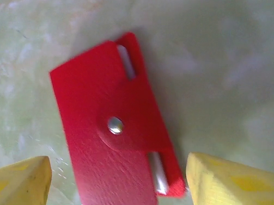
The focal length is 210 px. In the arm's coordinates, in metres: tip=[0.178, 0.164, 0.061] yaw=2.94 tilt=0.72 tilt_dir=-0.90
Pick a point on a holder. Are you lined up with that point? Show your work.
Holder: at (102, 108)
Where the gripper would land if it went straight down: (154, 143)
Gap right in the image: about -0.036 m
Gap up in the image: about 0.019 m
Image right, in the arm's axes = (cos(yaw), sin(yaw)) = (cos(2.94), sin(2.94)) = (-0.980, 0.200)
Image up, in the arm's axes = (-sin(yaw), cos(yaw)) = (-0.200, -0.980)
Move = gap right * image right + gap up * image up = -0.036 * (-0.980, 0.200) + 0.019 * (-0.200, -0.980) = (0.031, -0.026) m
New position = tip + move = (0.178, 0.164) + (0.031, -0.026) = (0.209, 0.138) m
Distance to move = sqrt(0.031^2 + (-0.026)^2) = 0.040 m
Lined up (within 0.02 m)? 0.040 >= 0.02, so no
